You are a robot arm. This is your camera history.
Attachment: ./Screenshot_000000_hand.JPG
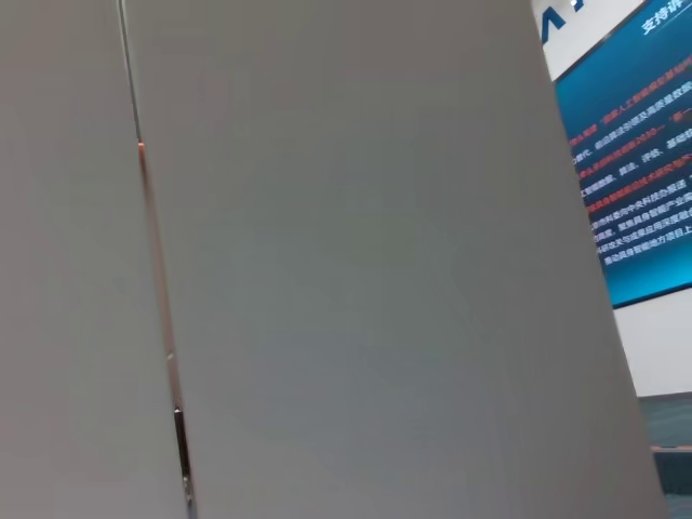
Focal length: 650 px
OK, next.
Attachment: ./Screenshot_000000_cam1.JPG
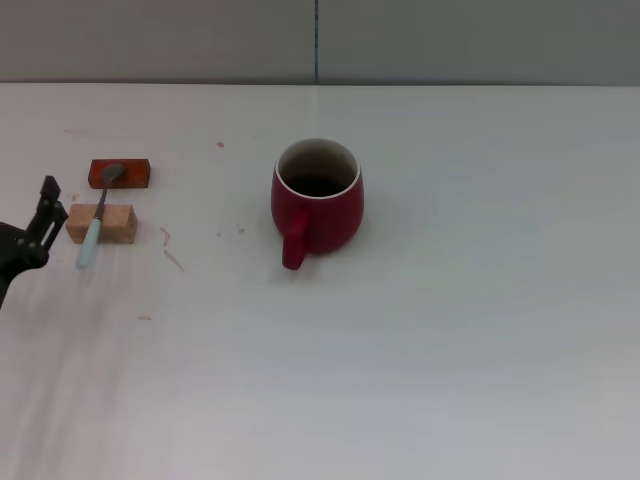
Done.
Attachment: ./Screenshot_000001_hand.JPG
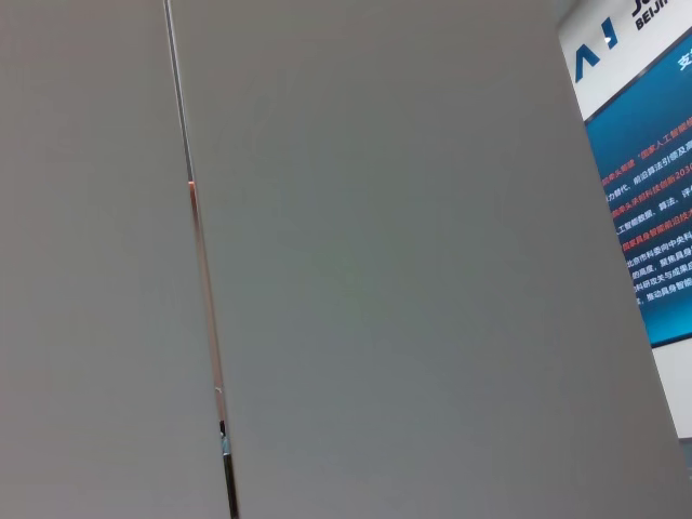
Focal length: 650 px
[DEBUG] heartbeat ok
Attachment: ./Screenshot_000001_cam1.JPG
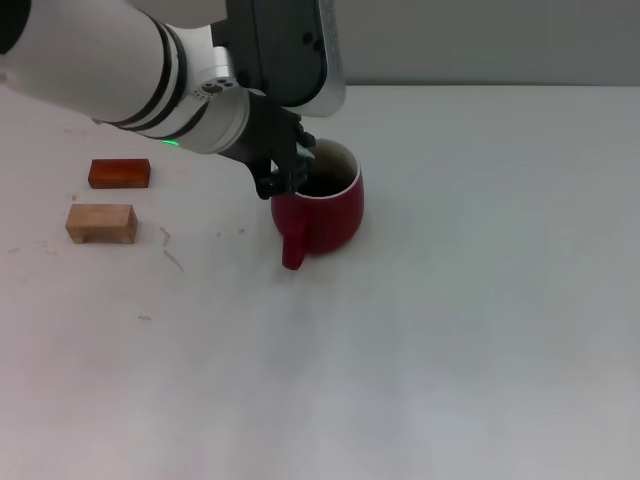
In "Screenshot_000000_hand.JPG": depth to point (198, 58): 50 centimeters
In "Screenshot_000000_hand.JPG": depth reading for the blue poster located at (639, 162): 596 centimeters
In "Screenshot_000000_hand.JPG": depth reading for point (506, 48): 64 centimeters
